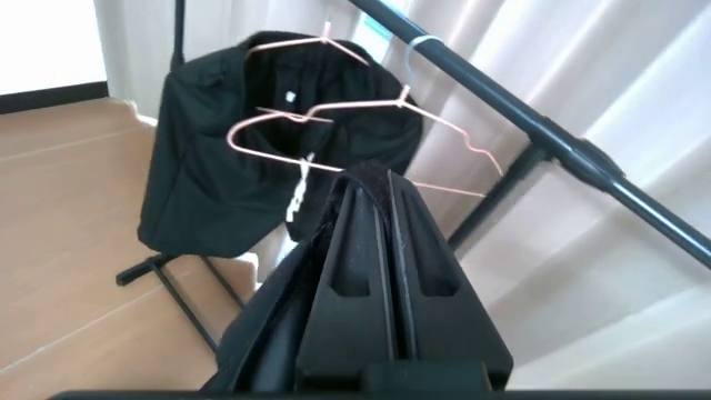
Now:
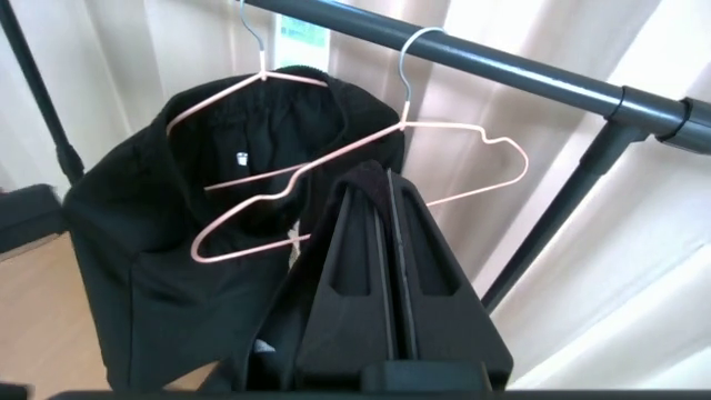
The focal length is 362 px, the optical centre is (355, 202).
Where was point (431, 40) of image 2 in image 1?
[435, 47]
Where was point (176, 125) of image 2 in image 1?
[254, 52]
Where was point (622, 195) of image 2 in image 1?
[586, 246]
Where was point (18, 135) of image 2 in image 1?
[146, 40]
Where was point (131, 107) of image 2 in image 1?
[233, 44]
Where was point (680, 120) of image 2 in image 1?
[569, 149]
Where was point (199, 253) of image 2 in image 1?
[233, 140]
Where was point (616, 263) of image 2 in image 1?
[562, 305]
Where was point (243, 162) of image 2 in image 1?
[290, 99]
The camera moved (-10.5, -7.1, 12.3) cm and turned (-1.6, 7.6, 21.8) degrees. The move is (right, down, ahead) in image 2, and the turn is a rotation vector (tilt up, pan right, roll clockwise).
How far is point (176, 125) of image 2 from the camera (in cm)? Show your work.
In image 1: (254, 52)
Lens distortion: small
Corrected for the turn = (254, 52) rotated by (1.6, -7.6, -21.8) degrees = (144, 92)
Disparity in y = 92 - 125 = -33 px
Pixels from centre = 92 - 202 = -110 px
Depth = (focal length × move down - pixels from centre × move ahead) / disparity = (362 × (-7.1) - (-110) × 12.3) / (-33) = (-2570.2 - (-1353)) / (-33) = -1217.2 / (-33) = 36.9 cm
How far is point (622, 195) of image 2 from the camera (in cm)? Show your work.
In image 1: (586, 246)
Lens distortion: small
Corrected for the turn = (586, 246) rotated by (1.6, -7.6, -21.8) degrees = (522, 159)
Disparity in x = 522 - 622 = -100 px
Pixels from centre = 522 - 355 = 167 px
Depth = (focal length × move right - pixels from centre × move ahead) / disparity = (362 × (-10.5) - 167 × 12.3) / (-100) = (-3801 - 2054.1) / (-100) = -5855.1 / (-100) = 58.6 cm
